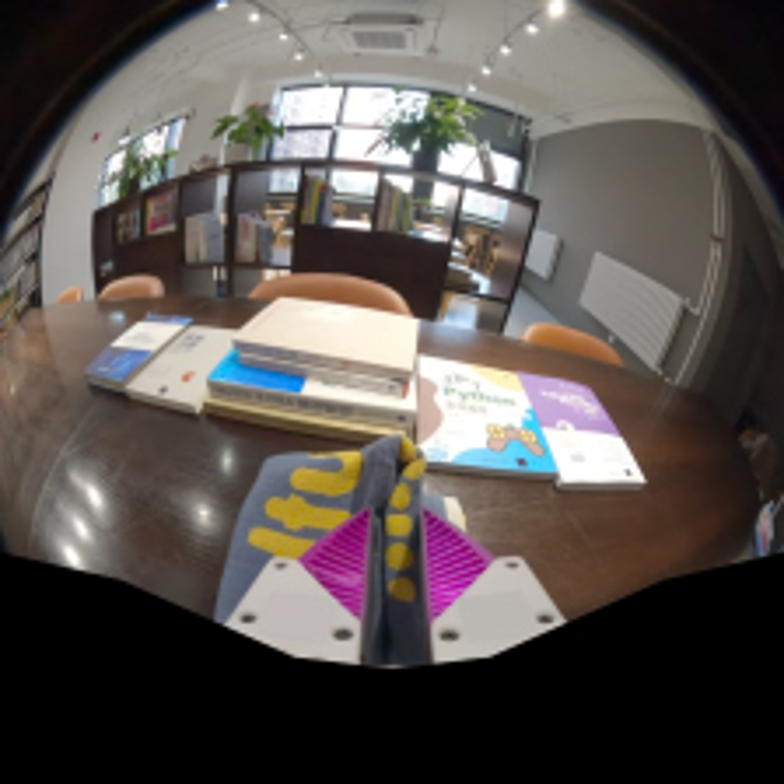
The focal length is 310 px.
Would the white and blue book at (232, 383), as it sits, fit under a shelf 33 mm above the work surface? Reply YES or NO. NO
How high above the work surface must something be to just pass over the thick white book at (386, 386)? approx. 68 mm
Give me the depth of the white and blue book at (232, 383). approx. 329 mm
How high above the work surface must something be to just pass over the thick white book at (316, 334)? approx. 89 mm
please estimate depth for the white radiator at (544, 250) approx. 3904 mm
